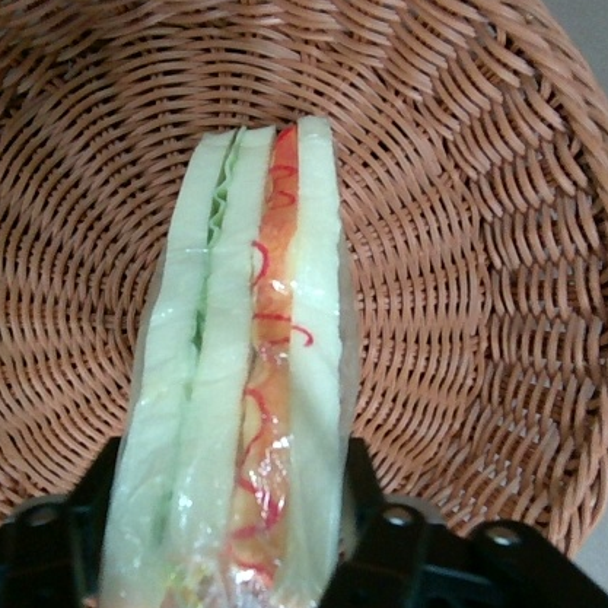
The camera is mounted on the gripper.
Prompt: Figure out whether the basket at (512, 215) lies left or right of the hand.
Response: Right.

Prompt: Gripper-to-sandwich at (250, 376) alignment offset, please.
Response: Right: 0.4 cm and up: 3.4 cm.

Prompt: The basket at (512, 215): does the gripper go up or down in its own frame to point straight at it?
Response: Up.

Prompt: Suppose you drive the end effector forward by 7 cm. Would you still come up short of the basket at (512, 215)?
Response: Nope.

